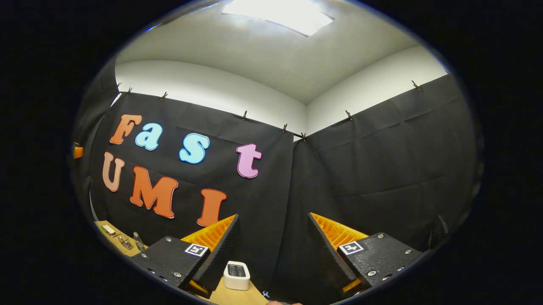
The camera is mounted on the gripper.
Point 306,111 is at a depth of 2.5 m.
Behind point 281,141, at a greater camera distance, sits point 250,82, by 0.9 m.
Relative to point 313,69, point 278,108 is further back by 0.6 m.
